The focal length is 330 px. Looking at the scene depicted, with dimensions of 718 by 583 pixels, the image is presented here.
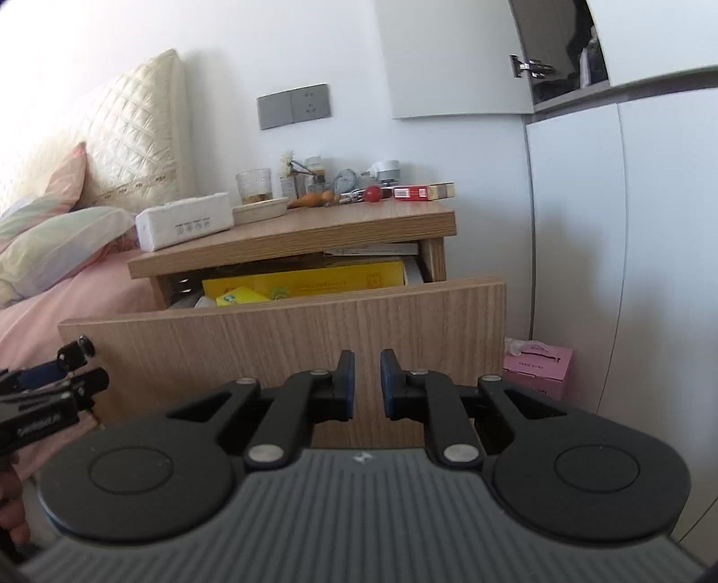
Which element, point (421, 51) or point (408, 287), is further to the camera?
point (421, 51)

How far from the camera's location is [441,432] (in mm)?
64

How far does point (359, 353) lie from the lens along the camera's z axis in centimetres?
20.3

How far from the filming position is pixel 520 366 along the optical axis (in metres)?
0.587

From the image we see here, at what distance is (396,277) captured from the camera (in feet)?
1.379

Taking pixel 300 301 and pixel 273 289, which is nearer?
pixel 300 301

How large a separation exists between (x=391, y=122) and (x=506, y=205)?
33.6 cm

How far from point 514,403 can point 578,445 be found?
0.029 metres

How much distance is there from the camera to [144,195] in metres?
0.615

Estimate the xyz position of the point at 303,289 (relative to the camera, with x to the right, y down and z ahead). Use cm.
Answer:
(-7.7, 1.4, 42.1)

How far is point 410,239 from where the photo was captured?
0.323 m

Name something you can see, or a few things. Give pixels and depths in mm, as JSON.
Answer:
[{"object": "tissue pack", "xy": [184, 227], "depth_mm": 406}, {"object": "nightstand", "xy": [314, 233], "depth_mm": 325}, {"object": "flat box", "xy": [314, 283], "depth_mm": 420}, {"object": "small carton", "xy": [424, 192], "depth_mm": 438}, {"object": "wardrobe", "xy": [628, 224], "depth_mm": 394}]

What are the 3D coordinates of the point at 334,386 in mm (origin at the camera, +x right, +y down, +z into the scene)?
(-9, 32, 95)

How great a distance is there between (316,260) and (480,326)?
0.280 m

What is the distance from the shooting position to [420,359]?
201mm

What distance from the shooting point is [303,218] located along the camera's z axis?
0.445 m

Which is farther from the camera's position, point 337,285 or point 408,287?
point 337,285

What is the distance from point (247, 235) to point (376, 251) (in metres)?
0.171
